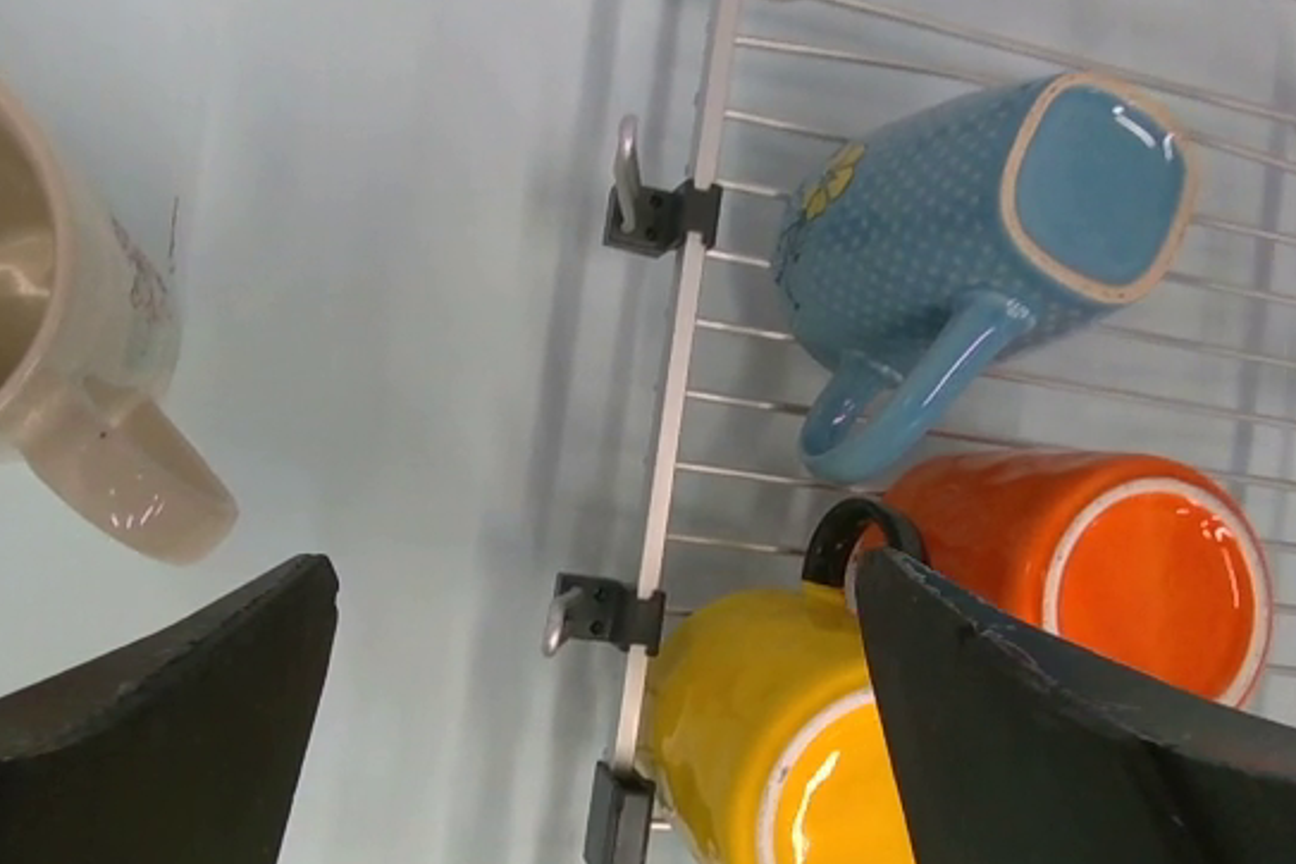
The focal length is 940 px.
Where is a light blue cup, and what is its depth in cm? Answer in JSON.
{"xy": [996, 218], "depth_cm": 21.7}
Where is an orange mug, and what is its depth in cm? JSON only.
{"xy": [1130, 557], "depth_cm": 24.5}
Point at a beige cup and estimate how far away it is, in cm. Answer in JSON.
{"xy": [5, 323], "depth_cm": 29.3}
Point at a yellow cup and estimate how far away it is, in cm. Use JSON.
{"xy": [764, 731], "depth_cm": 22.2}
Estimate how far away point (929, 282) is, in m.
0.24
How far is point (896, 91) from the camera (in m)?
0.37
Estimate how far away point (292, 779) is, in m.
0.13
